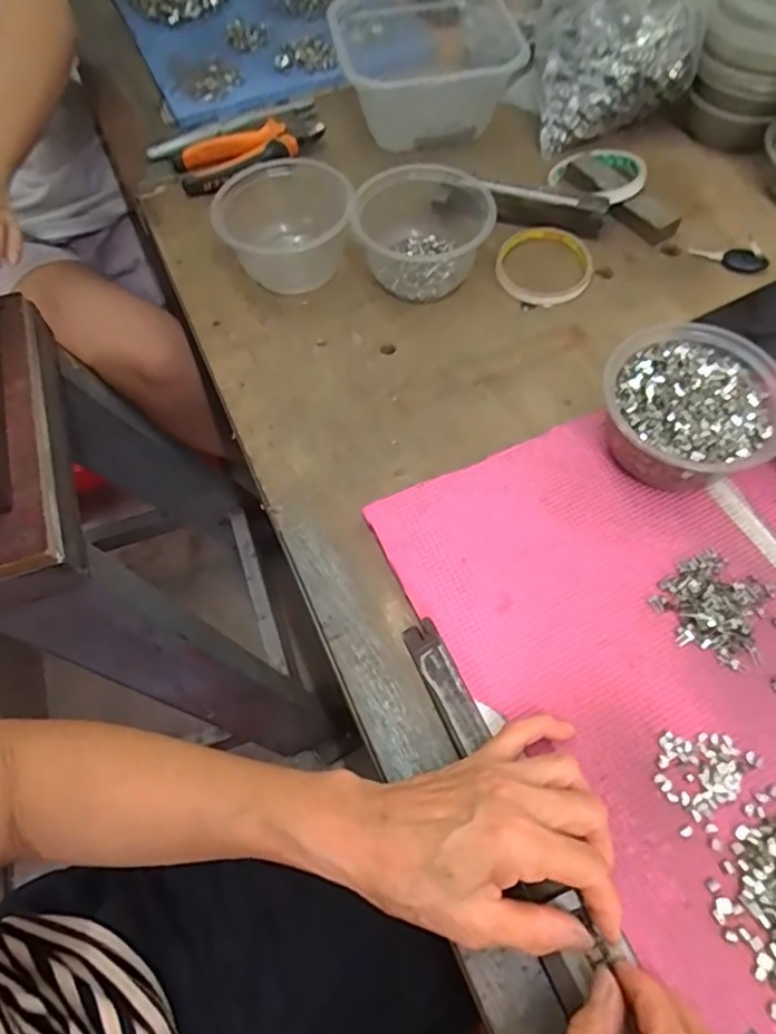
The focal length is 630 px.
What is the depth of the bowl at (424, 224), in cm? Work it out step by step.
Endpoints: (351, 221), (495, 221)
Real span ≈ 12.5 cm
Span in the image = 495 − 351 = 144 px
Distance from the camera = focal length × real span ÷ span in the image = 630 × 12.5 ÷ 144 = 54.7 cm
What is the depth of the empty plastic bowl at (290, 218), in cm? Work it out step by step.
Endpoints: (210, 214), (350, 214)
Real span ≈ 12.2 cm
Span in the image = 350 − 210 = 140 px
Distance from the camera = focal length × real span ÷ span in the image = 630 × 12.2 ÷ 140 = 54.9 cm
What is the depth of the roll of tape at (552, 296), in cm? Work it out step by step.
Endpoints: (494, 269), (594, 269)
Real span ≈ 8.7 cm
Span in the image = 594 − 494 = 100 px
Distance from the camera = focal length × real span ÷ span in the image = 630 × 8.7 ÷ 100 = 54.8 cm
